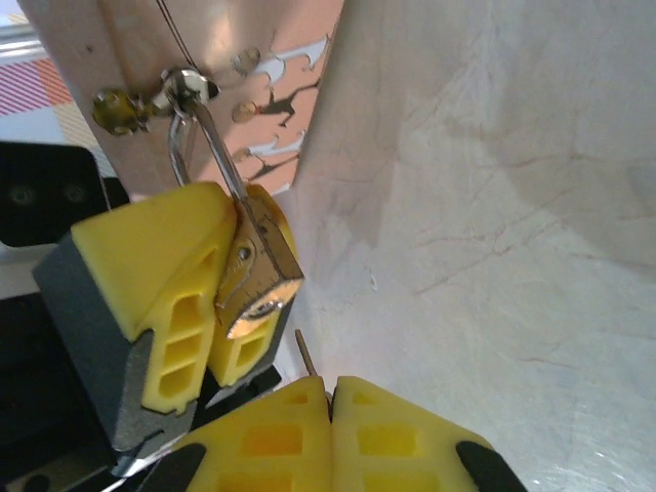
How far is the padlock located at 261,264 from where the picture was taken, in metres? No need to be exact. About 0.10 metres from the camera.
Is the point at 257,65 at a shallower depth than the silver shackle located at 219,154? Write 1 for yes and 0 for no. 0
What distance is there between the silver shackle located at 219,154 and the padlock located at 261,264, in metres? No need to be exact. Just about 0.04 metres.
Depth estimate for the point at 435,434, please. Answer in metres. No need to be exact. The camera is 0.07 metres from the point at 435,434.
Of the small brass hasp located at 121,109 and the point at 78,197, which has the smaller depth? Closer: the small brass hasp located at 121,109
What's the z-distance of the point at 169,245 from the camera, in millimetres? Roughly 95 millimetres from the viewpoint.
